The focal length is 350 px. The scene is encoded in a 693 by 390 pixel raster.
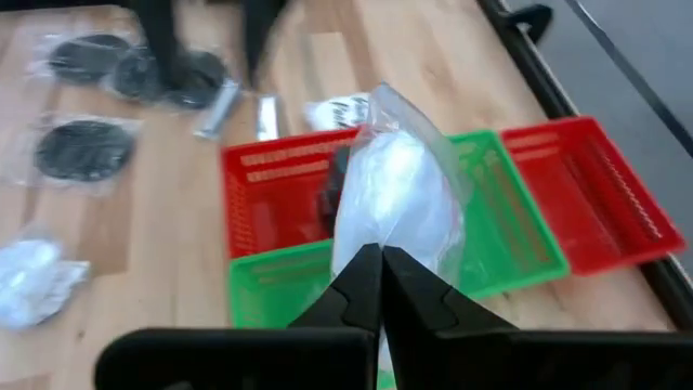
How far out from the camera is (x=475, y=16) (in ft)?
1.712

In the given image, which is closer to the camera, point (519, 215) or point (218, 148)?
point (519, 215)

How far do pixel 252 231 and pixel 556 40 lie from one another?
211.6cm

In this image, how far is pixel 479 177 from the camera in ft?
1.225

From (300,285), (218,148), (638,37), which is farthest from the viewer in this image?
(638,37)

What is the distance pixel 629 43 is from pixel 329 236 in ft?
7.705

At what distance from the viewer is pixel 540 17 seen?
0.490 meters

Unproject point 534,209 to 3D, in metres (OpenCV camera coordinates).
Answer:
(0.167, 0.011, 0.311)

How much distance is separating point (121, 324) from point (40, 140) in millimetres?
234

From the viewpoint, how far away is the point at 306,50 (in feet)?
1.539

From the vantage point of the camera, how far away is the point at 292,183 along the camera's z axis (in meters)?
0.372

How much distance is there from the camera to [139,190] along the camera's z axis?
36.0 centimetres

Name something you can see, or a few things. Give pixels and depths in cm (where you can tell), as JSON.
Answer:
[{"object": "green tray", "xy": [520, 244], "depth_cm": 33.4}, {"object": "clear packet", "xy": [395, 195]}]

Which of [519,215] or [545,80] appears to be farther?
[545,80]

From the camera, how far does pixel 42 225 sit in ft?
1.101

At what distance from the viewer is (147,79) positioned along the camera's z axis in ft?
1.352

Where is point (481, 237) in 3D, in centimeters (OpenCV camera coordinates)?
(13.6, 4.2, 35.4)

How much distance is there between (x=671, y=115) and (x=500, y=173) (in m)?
1.936
